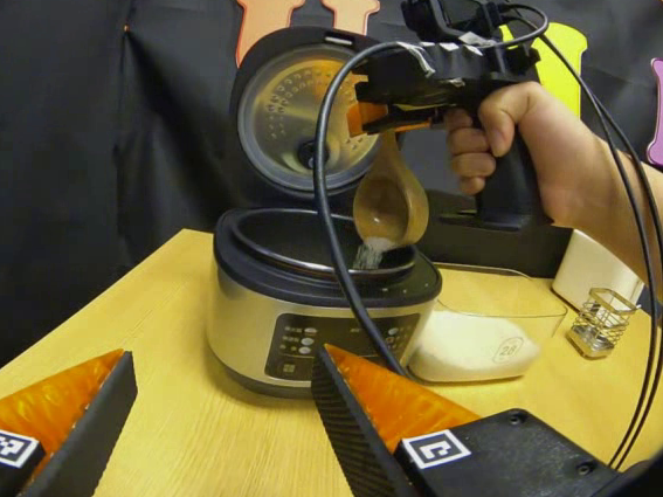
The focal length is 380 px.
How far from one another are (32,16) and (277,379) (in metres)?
0.835

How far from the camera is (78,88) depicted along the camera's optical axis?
1.879 ft

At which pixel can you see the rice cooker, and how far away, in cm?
(322,303), 25.3 cm

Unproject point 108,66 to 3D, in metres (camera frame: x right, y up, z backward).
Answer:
(-0.472, 0.453, -0.609)

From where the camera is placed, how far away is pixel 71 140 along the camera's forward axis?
1.984 feet

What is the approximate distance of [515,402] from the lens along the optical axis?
0.338 metres

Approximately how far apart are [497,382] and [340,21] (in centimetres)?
73.7

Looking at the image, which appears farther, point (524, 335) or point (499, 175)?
point (524, 335)

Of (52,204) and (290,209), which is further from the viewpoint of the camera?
(52,204)

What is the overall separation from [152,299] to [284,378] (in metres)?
0.240

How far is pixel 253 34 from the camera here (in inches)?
24.63

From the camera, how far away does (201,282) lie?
0.507 metres

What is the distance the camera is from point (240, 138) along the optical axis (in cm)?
36.9

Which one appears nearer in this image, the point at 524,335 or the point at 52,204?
the point at 524,335

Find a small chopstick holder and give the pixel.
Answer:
[598, 323]

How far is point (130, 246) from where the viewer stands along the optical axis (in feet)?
2.589

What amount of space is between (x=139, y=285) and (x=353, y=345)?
327 millimetres

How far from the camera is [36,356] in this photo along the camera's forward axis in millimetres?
248

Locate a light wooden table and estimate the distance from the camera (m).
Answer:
[202, 477], 0.196 m

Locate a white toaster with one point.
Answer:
(586, 270)

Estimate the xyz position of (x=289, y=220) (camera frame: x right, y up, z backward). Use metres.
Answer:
(-0.044, 0.033, -0.388)
